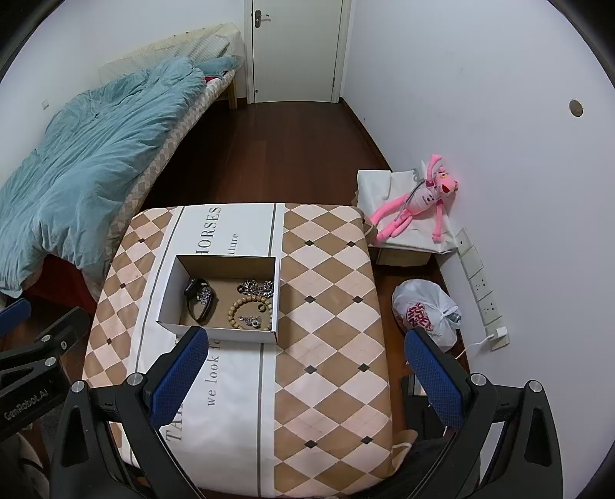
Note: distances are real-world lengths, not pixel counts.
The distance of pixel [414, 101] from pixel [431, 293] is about 34.9 in.
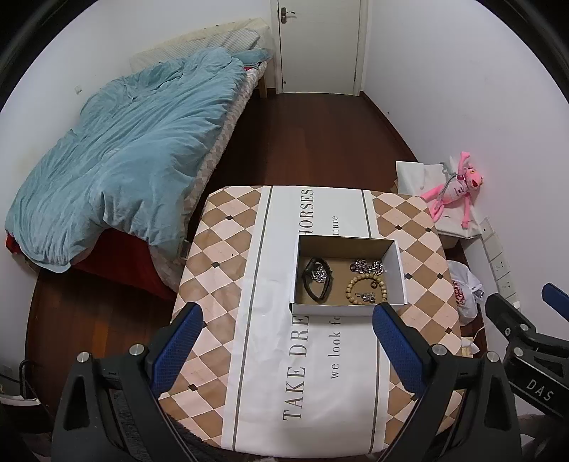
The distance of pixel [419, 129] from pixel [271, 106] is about 53.2 in.
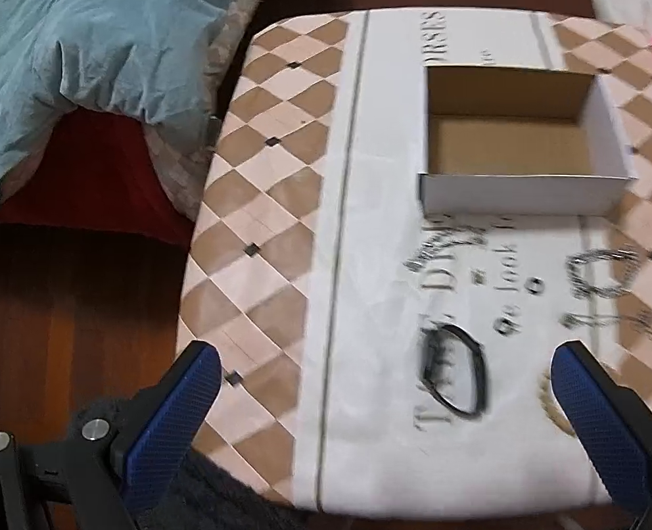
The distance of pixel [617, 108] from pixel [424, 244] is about 11.0 in.
